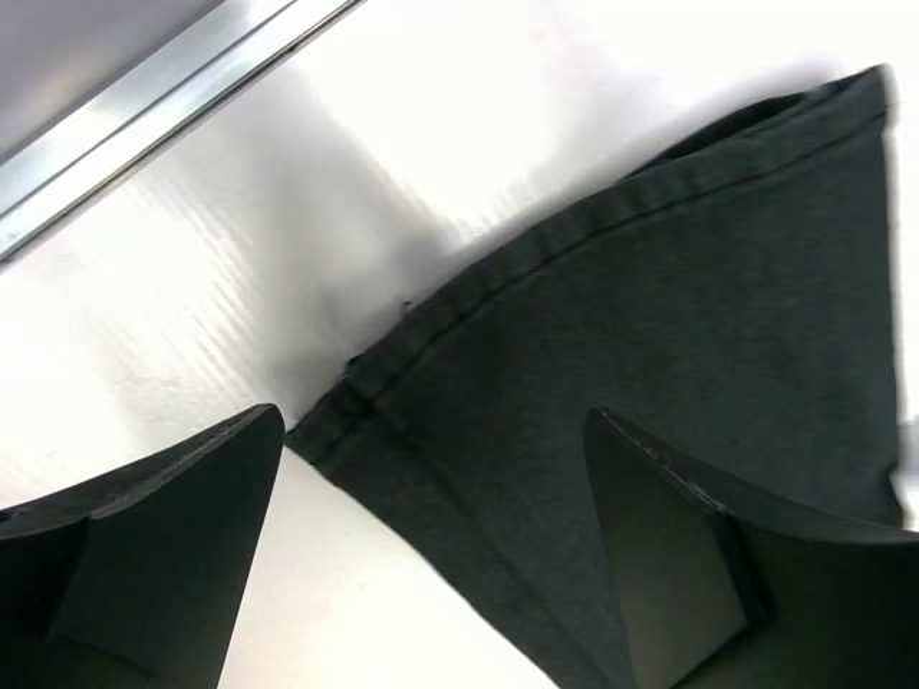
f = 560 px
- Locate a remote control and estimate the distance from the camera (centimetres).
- I don't see the remote control anywhere in the frame.
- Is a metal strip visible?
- Yes
